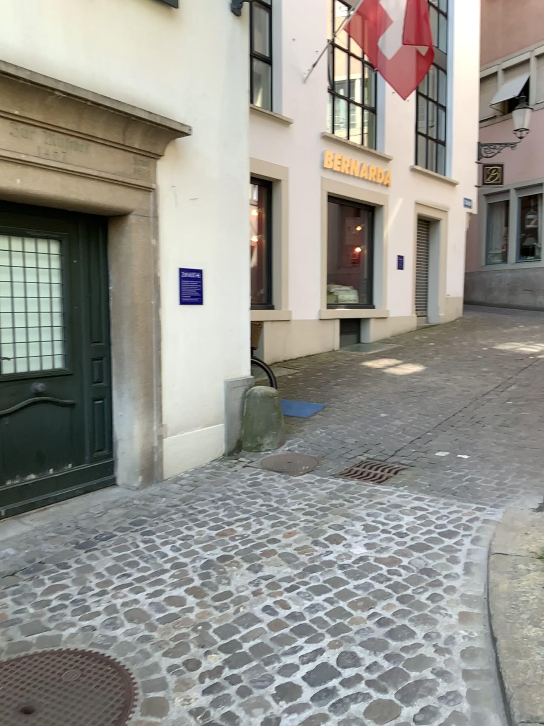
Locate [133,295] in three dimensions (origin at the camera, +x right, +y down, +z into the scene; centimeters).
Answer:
(-98, -46, 426)

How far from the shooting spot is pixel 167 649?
7.78 ft

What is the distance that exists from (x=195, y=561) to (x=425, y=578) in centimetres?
115

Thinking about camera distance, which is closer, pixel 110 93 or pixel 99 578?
pixel 99 578

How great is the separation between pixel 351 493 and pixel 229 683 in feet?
6.77

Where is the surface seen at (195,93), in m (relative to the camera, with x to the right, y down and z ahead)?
(-0.60, -2.06, 4.70)

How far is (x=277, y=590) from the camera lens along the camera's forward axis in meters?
2.79

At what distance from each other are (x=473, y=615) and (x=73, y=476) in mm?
2793

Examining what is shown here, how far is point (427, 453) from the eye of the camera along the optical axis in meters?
4.82

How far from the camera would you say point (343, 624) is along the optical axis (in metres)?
2.50

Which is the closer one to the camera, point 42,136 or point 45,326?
point 42,136

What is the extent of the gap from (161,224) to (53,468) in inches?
73.7

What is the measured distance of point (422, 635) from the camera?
7.86 ft

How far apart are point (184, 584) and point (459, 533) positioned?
1.50 meters

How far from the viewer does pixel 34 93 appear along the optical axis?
3.44 m

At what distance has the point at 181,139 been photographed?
4492 millimetres

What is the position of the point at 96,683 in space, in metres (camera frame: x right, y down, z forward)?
(-0.63, 1.16, 2.18)

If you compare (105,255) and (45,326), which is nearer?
(45,326)

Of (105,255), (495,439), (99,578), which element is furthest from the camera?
(495,439)

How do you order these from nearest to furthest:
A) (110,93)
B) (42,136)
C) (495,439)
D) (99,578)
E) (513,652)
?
(513,652) < (99,578) < (42,136) < (110,93) < (495,439)

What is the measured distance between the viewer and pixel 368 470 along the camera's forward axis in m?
4.52

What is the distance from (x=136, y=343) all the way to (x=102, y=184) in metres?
1.09

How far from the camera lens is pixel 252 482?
4461 millimetres
